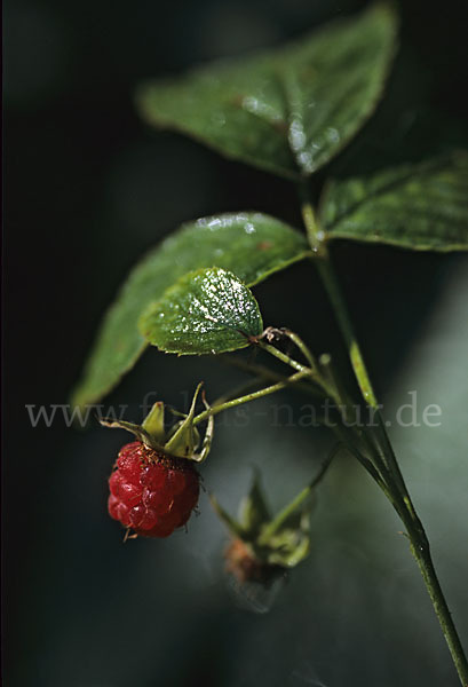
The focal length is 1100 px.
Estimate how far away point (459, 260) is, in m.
0.25
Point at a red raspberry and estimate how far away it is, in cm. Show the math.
Position in the image: (151, 490)
Endpoints: (117, 458), (185, 521)
Size in pixels = sqrt((185 - 117)**2 + (521 - 458)**2) = 93 px
Physical size ~ 1.4 cm
Depth = focal length * physical size / size in pixels = 1100 * 1.4 / 93 = 16.6 cm
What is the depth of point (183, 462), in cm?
17.1
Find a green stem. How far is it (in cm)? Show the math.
Position in the image: (251, 396)
Endpoints: (193, 419), (309, 372)
Size in pixels = sqrt((309 - 193)**2 + (419 - 372)**2) = 125 px
Physical size ~ 1.8 cm
Depth = focal length * physical size / size in pixels = 1100 * 1.8 / 125 = 15.8 cm
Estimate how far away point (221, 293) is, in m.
0.17
